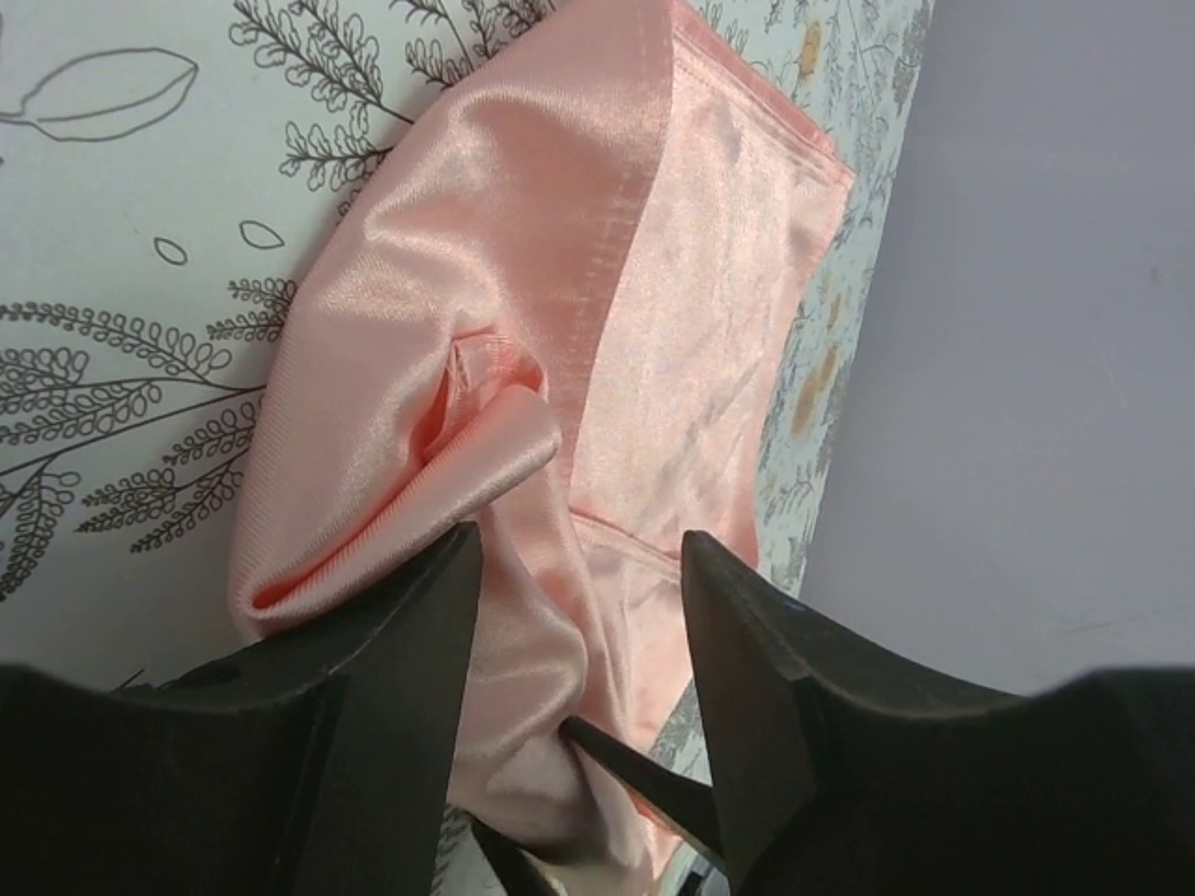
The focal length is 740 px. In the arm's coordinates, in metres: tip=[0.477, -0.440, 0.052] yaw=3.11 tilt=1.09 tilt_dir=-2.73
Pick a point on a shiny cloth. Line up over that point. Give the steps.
Shiny cloth: pixel (536, 327)
Spot straight below the gripper: (503, 518)
Offset right in the image ≈ 0.019 m
Offset up in the image ≈ 0.037 m
Image right, in the arm's axes = (cos(yaw), sin(yaw)) = (cos(3.11), sin(3.11)) = (-1.000, 0.032)
Image up, in the arm's axes = (-sin(yaw), cos(yaw)) = (-0.032, -1.000)
Move = offset right × image right + offset up × image up = 0.019 × (-1.000, 0.032) + 0.037 × (-0.032, -1.000) = (-0.020, -0.036) m
Target = tip + move = (0.477, -0.440) + (-0.020, -0.036) = (0.457, -0.476) m
Length of the move = √((-0.020)² + (-0.036)²) = 0.041 m
Lined up before moving (within 0.02 m)? 0.041 ≥ 0.02, so no
